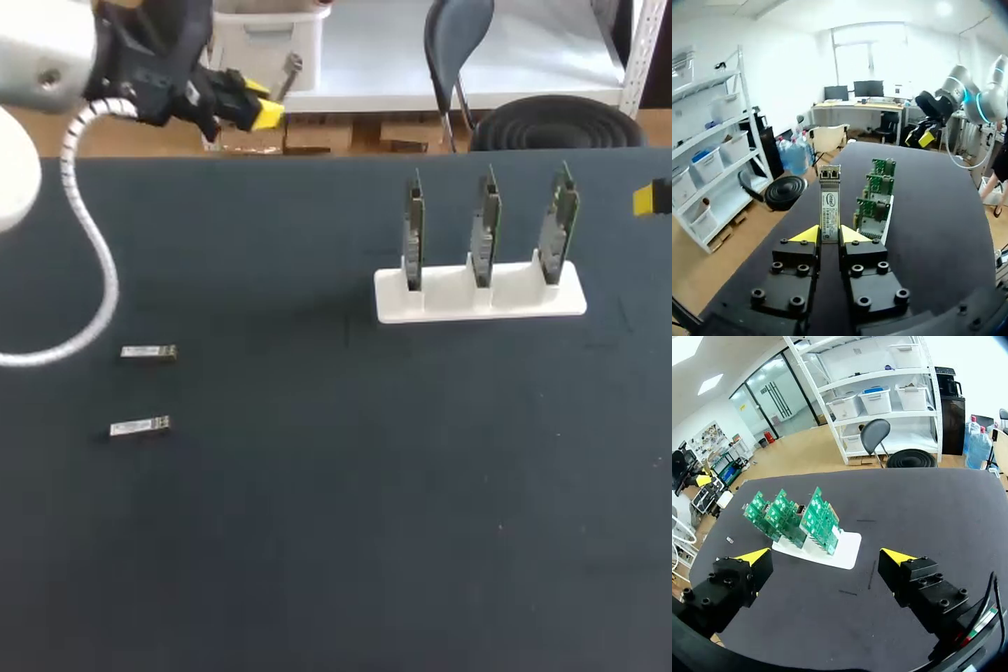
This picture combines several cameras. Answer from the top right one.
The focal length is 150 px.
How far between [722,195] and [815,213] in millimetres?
1684

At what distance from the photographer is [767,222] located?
130.5 centimetres

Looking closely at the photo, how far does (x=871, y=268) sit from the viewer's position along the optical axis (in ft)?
0.233

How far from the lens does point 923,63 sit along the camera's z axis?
2.015 meters

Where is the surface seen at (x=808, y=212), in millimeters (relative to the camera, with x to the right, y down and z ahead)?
(-97, 137, 430)

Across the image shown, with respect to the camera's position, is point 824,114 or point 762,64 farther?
point 824,114

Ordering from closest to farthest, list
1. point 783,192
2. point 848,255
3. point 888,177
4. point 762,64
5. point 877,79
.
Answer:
point 848,255, point 888,177, point 783,192, point 762,64, point 877,79

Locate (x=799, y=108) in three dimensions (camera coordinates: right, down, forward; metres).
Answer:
(-0.773, -1.182, 2.650)

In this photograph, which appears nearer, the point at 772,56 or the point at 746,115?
the point at 746,115

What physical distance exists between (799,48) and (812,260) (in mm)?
3340

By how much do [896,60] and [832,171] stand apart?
3310mm

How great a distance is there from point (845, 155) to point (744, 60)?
6.878 feet

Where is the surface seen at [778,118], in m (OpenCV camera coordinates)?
(-1.036, -0.845, 2.241)

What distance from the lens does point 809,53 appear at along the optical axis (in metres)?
2.462

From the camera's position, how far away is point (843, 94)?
9.993 feet

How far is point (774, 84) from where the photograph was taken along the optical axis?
1966mm

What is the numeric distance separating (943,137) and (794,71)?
3.151 meters

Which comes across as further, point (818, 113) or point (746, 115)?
point (818, 113)

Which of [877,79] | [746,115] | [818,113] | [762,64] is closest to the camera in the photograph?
[746,115]

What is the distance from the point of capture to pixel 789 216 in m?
0.415

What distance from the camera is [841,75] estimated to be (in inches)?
118.60

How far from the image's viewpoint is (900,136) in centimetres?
244.4

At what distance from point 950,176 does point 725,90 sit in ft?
7.253
